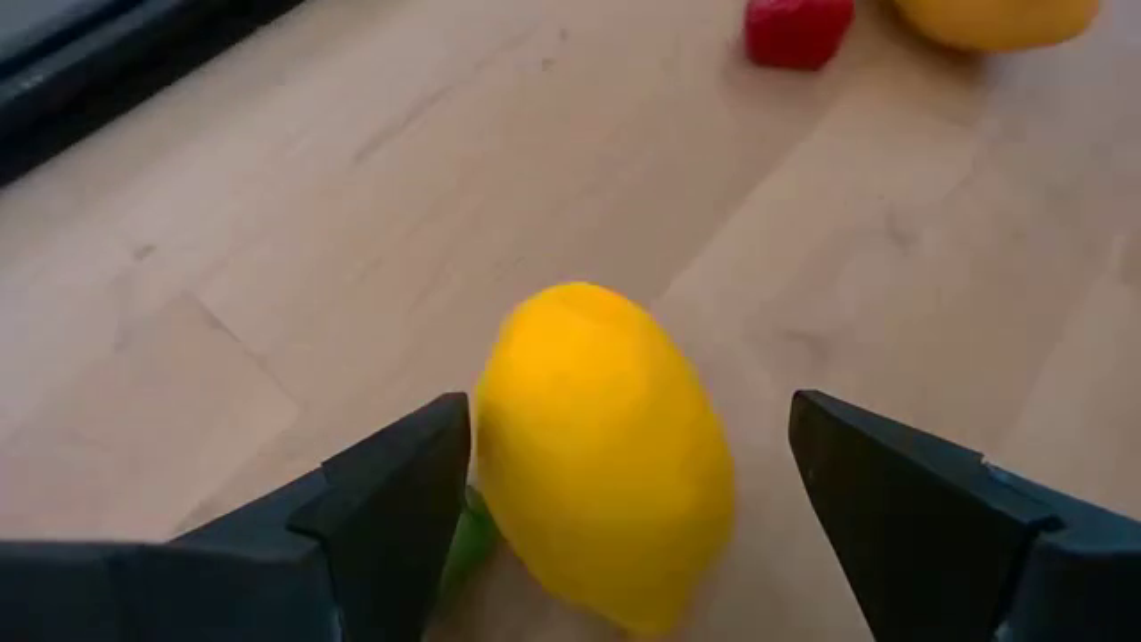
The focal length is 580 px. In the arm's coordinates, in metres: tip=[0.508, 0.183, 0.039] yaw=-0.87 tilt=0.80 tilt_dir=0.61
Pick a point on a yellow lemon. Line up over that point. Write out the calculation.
Yellow lemon: pixel (605, 453)
Spot straight below the gripper: (628, 428)
Gap right in the image ≈ -0.006 m
Gap up in the image ≈ -0.008 m
Image right, in the arm's axes = (cos(yaw), sin(yaw)) = (cos(-0.87), sin(-0.87)) = (0.645, -0.764)
Image up, in the arm's axes = (-sin(yaw), cos(yaw)) = (0.764, 0.645)
Move = gap right * image right + gap up * image up = -0.006 * (0.645, -0.764) + (-0.008) * (0.764, 0.645) = (-0.010, -0.001) m
Target = tip + move = (0.508, 0.183) + (-0.010, -0.001) = (0.498, 0.182) m
Length of the move = sqrt((-0.010)^2 + (-0.001)^2) = 0.010 m
Lined up before the move (within 0.02 m)? 0.010 < 0.02, so yes
